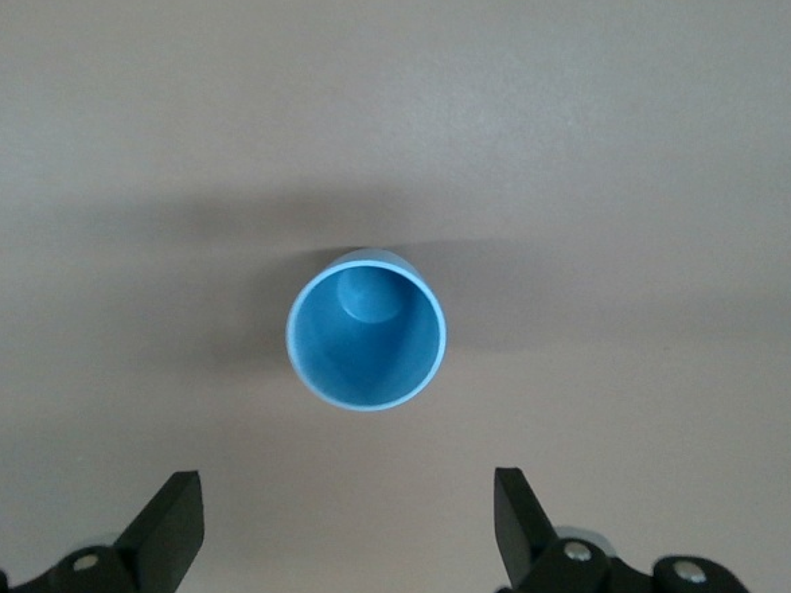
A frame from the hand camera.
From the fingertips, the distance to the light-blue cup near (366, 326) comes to 19.9 centimeters.
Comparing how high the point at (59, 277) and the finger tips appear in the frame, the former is higher.
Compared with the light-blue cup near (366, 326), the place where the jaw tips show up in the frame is lower.
